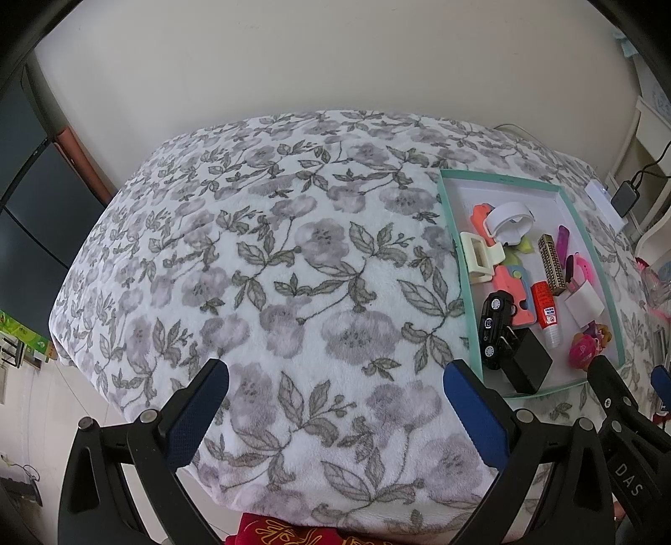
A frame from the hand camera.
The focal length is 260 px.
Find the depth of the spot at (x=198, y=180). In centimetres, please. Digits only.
44.0

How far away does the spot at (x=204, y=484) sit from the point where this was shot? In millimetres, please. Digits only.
187

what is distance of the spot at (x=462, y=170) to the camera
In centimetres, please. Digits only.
30.4

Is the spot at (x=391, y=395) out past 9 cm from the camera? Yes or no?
yes

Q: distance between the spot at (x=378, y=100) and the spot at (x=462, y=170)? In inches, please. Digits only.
12.4

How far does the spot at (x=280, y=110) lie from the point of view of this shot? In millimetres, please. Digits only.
536

